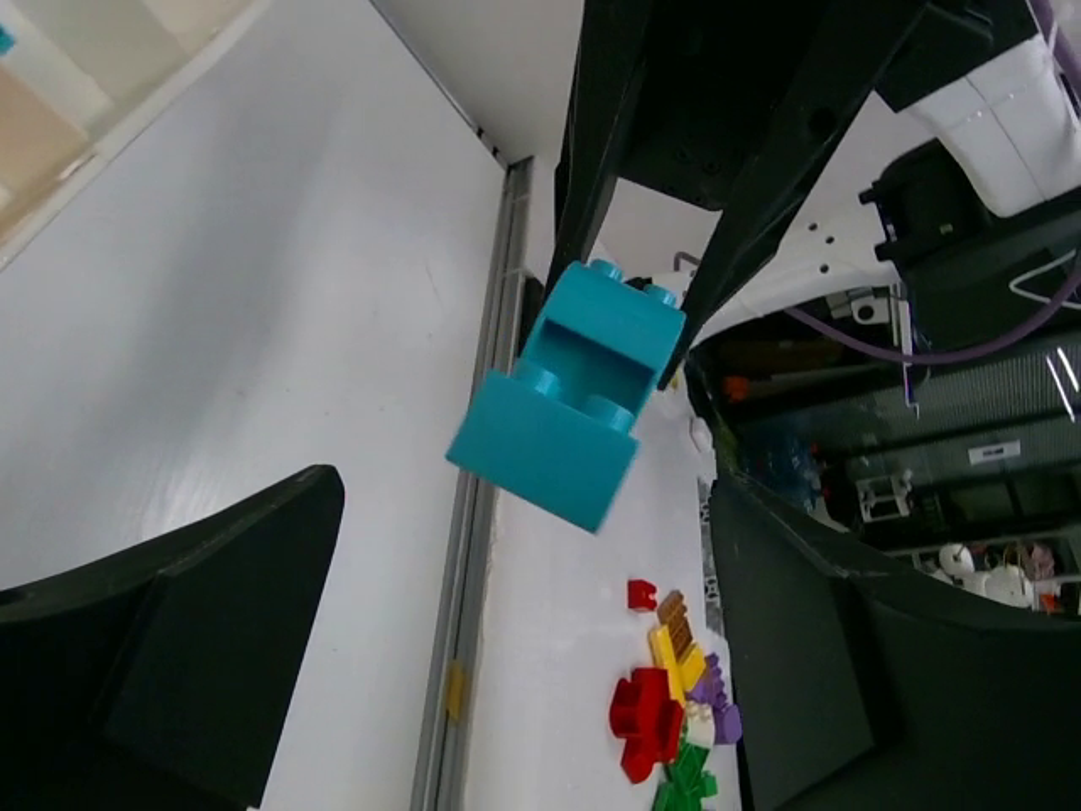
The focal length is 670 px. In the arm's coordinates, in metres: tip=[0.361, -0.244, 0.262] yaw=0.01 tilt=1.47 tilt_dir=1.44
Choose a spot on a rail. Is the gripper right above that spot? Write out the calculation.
Rail: pixel (480, 558)
Where the gripper would land: (31, 616)
Offset right in the image ≈ 0.291 m
Offset up in the image ≈ 0.101 m
Image right, in the arm's axes = (cos(yaw), sin(yaw)) = (cos(0.01), sin(0.01)) = (1.000, 0.010)
Image up, in the arm's axes = (-sin(yaw), cos(yaw)) = (-0.010, 1.000)
Move = offset right × image right + offset up × image up = 0.291 × (1.000, 0.010) + 0.101 × (-0.010, 1.000) = (0.290, 0.104) m
Goal = tip + move = (0.361, -0.244) + (0.290, 0.104) = (0.651, -0.140) m
Distance to move = √(0.290² + 0.104²) = 0.308 m
Lined up (within 0.02 m)? 0.308 ≥ 0.02, so no
